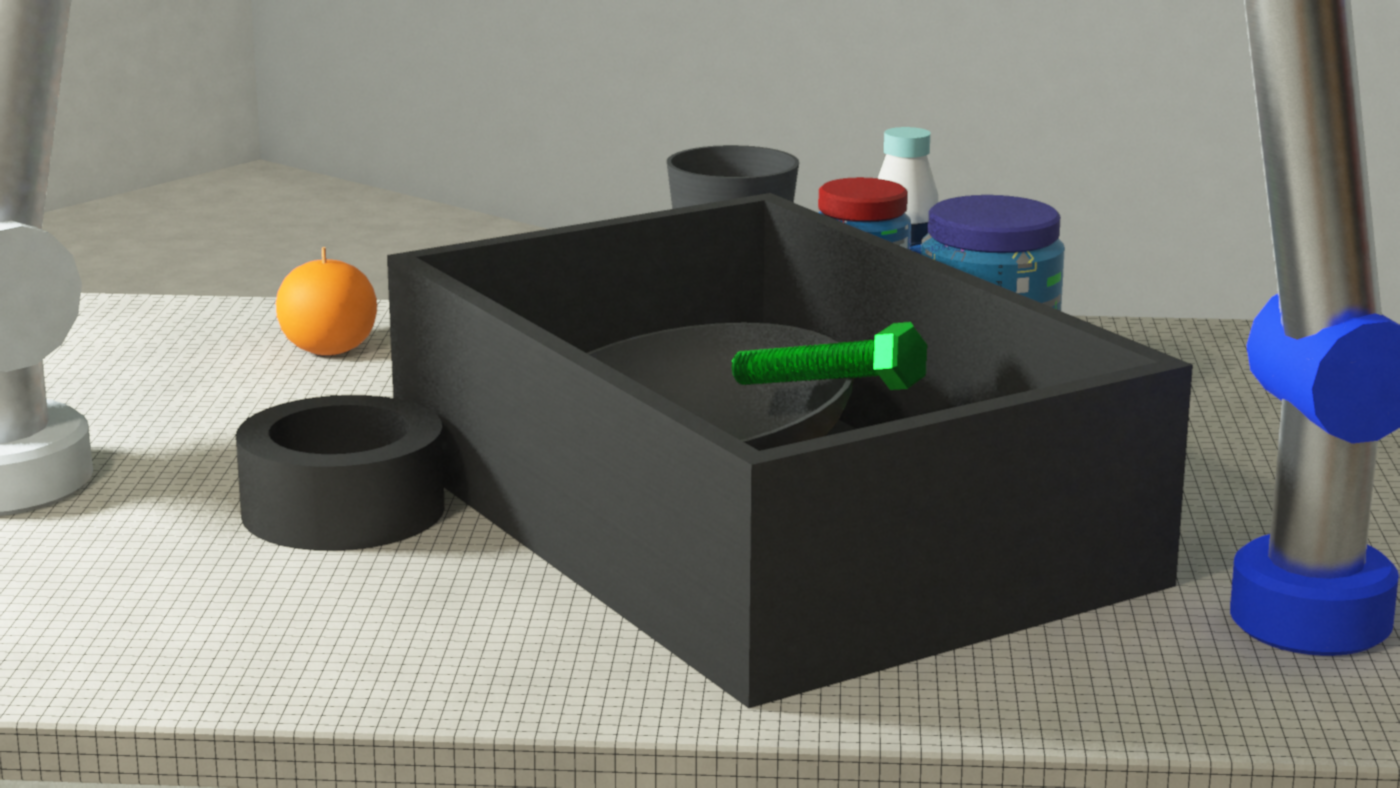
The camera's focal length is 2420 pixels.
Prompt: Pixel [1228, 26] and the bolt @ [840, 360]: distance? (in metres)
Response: 2.63

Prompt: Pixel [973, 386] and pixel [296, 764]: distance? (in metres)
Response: 0.45

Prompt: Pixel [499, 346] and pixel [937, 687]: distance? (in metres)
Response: 0.30

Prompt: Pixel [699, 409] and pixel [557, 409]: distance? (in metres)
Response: 0.20

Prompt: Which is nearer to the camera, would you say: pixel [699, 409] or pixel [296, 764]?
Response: pixel [296, 764]

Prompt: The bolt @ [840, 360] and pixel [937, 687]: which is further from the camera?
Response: bolt @ [840, 360]

